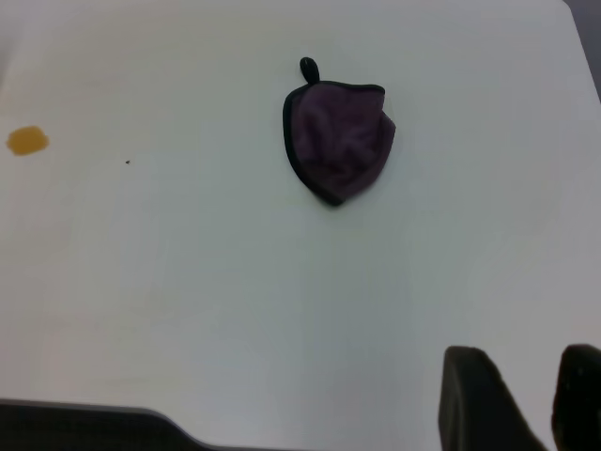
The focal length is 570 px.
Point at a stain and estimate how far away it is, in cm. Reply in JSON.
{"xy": [27, 141], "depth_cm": 58.9}
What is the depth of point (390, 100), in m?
0.645
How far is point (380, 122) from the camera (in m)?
0.606
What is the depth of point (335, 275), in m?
0.526
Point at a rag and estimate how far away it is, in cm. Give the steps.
Position in the image: (340, 141)
Edge pixels: (282, 117), (387, 158)
Size in pixels = sqrt((387 - 282)^2 + (158 - 117)^2) = 113 px
True size ≈ 12.3 cm
Distance = focal length * true size / size in pixels = 570 * 12.3 / 113 = 62.0 cm
